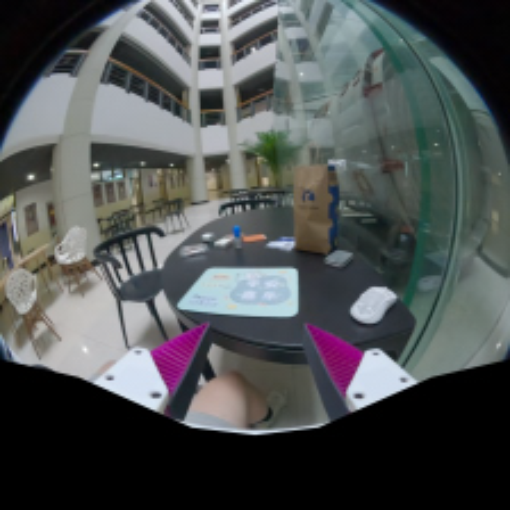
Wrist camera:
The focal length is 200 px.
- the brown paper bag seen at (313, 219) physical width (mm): 139
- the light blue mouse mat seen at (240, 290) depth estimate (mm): 465
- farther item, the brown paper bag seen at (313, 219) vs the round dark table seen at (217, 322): brown paper bag
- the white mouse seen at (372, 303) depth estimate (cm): 31.9
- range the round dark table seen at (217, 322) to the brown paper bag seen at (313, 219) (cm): 42.2
